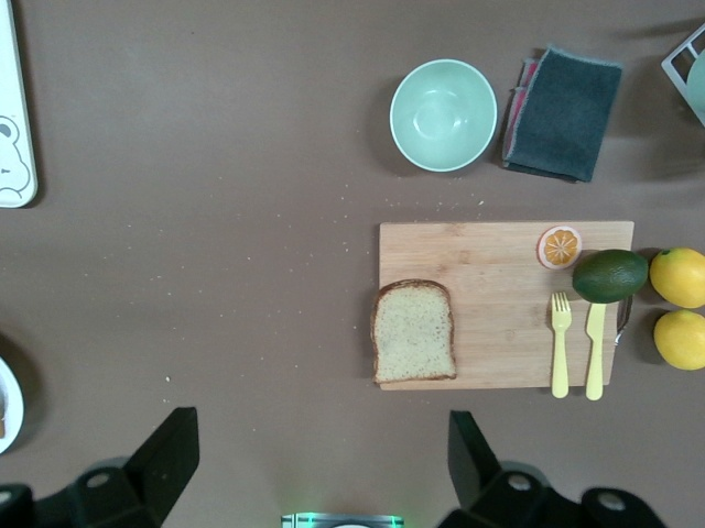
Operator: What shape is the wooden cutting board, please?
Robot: Rectangular
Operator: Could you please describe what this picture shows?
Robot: A robot gripper's dark fingers hover over a grey-brown surface scattered with crumbs, where a wooden board with bread, a citrus slice, an avocado and yellow cutlery sits near two yellow fruits, a mint-green bowl and folded cloths.
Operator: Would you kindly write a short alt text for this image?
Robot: Overhead view of food, utensils and kitchen items on a crumb-strewn surface, with a gripper in the foreground.
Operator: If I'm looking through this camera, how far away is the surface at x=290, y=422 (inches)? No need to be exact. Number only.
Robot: 25
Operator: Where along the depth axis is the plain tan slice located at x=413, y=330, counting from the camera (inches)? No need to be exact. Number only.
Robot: 22
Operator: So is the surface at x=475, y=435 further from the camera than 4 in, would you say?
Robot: yes
